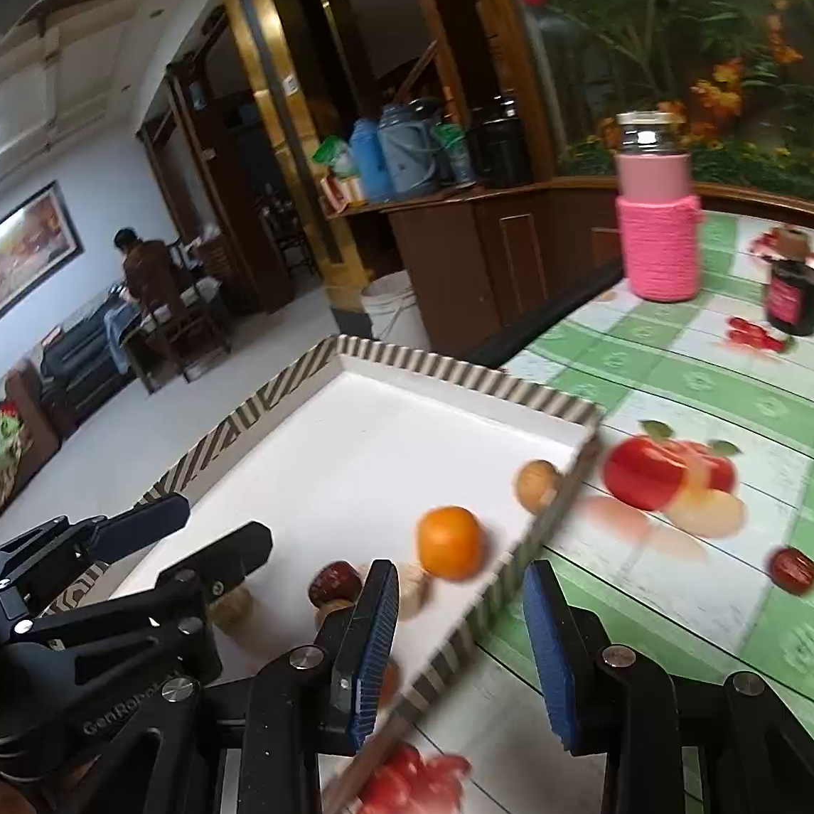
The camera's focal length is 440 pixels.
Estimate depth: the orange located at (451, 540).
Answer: Approx. 19.4 cm
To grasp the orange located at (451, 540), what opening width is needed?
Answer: Approx. 3.0 cm
